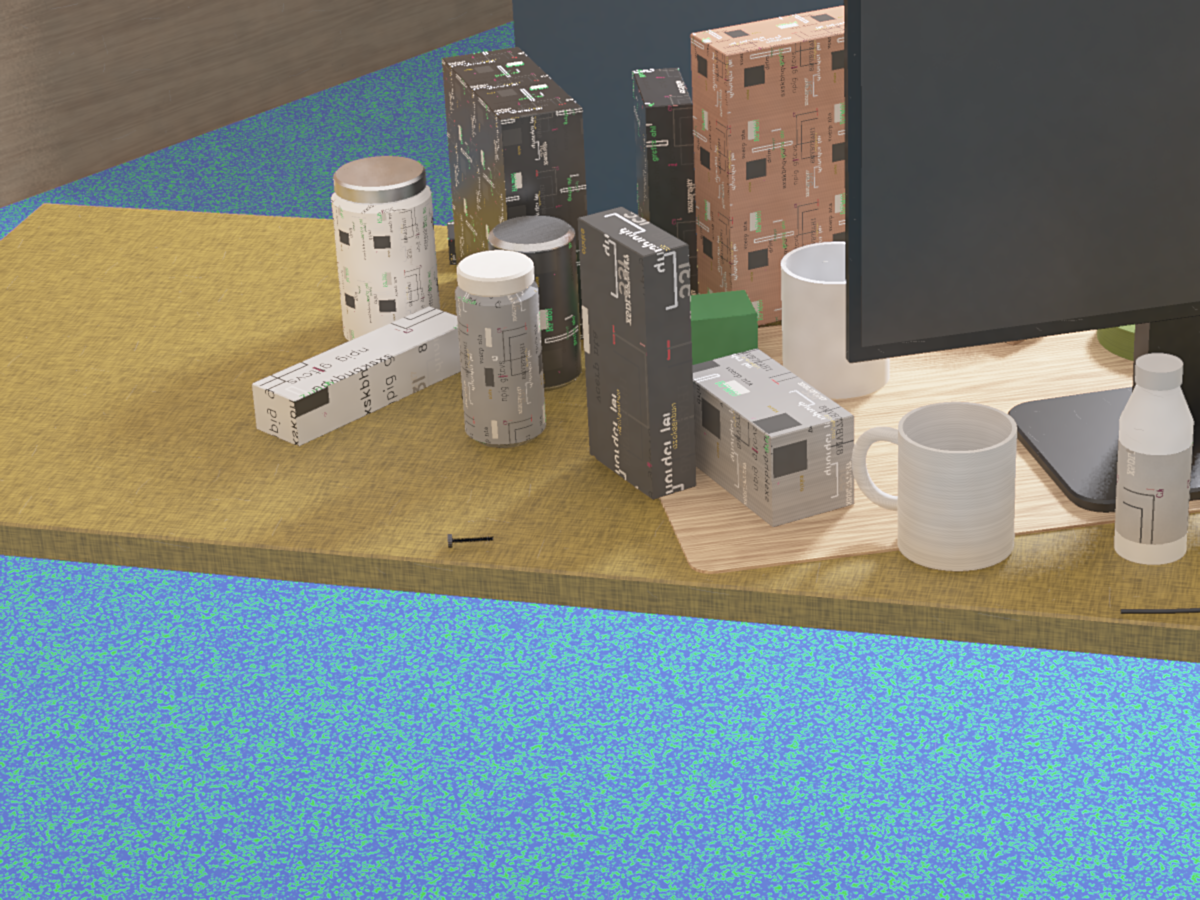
Estimate the true distance between the spot at (752, 11) and the spot at (793, 92). 1.44 m
what is distance of the jar seen at (383, 242) to the camera 2.17 m
How far is the bottle seen at (1154, 465) to the jar seen at (383, 242)? 0.66 m
I'd like the distance from the camera to the box seen at (772, 438). 1.89 m
Camera-to-spot at (304, 170) range? 4.36 m
